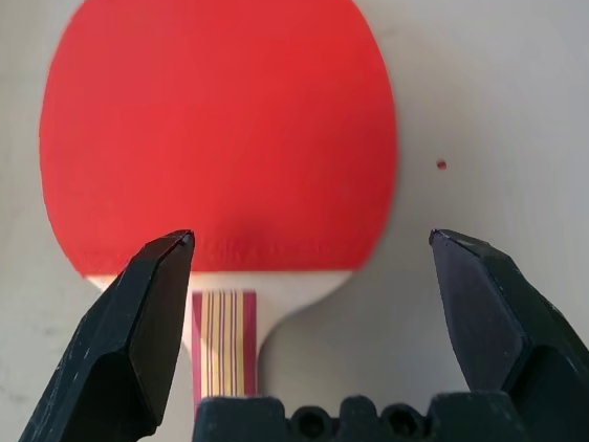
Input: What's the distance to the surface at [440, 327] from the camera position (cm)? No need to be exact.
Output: About 17 cm.
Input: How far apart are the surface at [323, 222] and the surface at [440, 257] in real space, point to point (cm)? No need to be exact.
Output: About 5 cm.
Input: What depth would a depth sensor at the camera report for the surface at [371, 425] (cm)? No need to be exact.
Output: About 6 cm.
